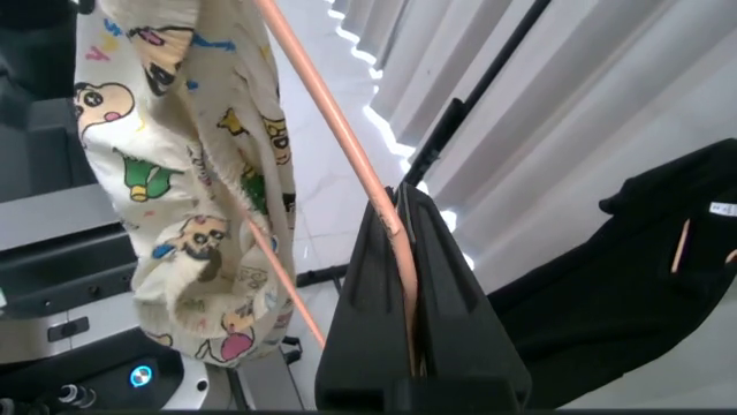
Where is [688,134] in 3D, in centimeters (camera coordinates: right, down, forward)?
(72.1, -16.3, 81.3)

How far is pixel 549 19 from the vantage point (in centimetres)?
103.6

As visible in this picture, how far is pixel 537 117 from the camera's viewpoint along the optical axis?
3.753 feet

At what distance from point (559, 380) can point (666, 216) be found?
0.921 feet

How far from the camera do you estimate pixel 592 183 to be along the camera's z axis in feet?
3.320

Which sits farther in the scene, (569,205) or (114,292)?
(569,205)

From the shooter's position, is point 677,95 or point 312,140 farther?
point 312,140

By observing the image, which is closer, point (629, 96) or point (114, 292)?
point (114, 292)

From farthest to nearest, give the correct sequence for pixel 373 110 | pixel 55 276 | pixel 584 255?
pixel 373 110 > pixel 584 255 > pixel 55 276

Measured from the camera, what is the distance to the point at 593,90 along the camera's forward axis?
980 mm

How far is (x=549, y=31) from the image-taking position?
1049mm

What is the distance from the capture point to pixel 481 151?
1.325m

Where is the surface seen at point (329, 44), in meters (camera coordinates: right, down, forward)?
(-0.192, -0.878, 1.988)

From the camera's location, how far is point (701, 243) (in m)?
0.404

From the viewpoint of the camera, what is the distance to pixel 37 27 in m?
0.330

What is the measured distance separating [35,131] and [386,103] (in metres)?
1.543

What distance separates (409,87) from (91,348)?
1.536 m

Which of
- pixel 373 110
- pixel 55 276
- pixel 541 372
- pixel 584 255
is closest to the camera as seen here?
pixel 55 276

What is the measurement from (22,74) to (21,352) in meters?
0.271

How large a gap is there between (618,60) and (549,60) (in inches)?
7.36

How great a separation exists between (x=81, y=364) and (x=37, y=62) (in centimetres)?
28.9

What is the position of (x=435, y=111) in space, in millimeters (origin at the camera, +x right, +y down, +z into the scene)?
(294, -402, 1548)

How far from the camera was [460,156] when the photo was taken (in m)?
1.404
